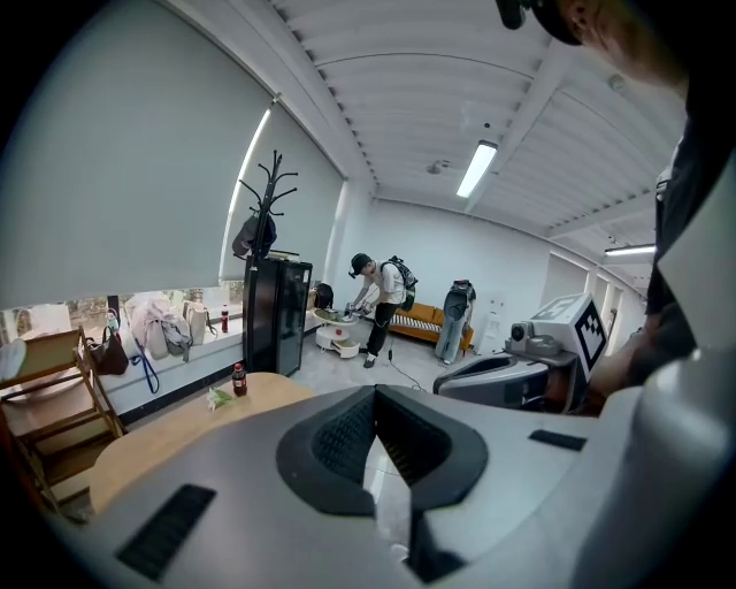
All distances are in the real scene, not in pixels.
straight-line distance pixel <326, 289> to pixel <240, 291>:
4 ft
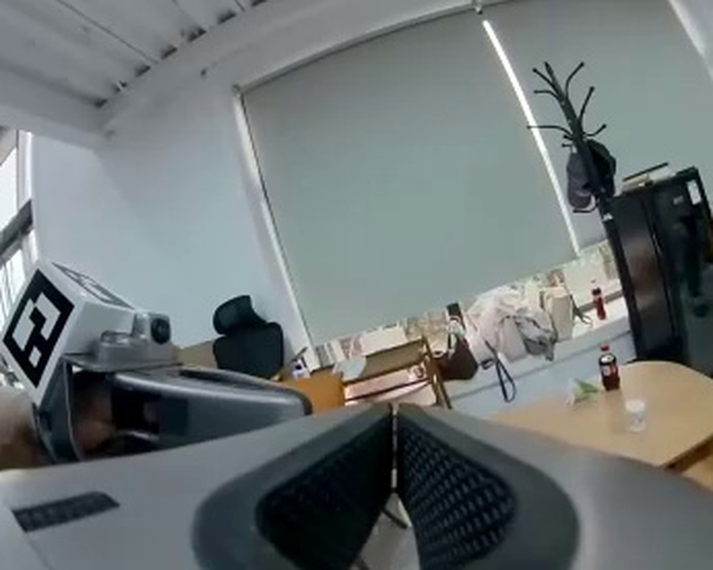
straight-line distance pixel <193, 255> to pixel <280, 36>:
5 ft
